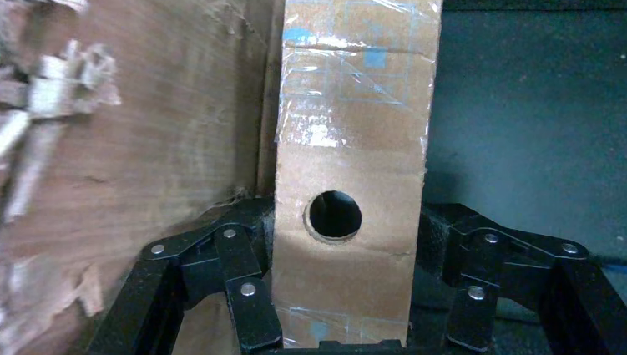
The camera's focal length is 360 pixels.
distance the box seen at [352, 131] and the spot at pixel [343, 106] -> About 0.9 cm.
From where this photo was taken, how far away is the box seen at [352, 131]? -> Its depth is about 12.7 cm.
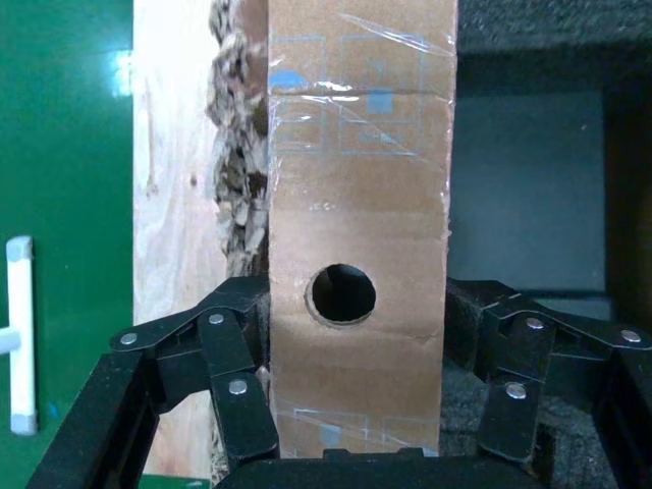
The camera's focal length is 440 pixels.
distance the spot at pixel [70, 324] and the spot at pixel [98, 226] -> About 10.3 cm.
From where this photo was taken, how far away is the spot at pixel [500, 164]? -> Its depth is about 35.4 cm.
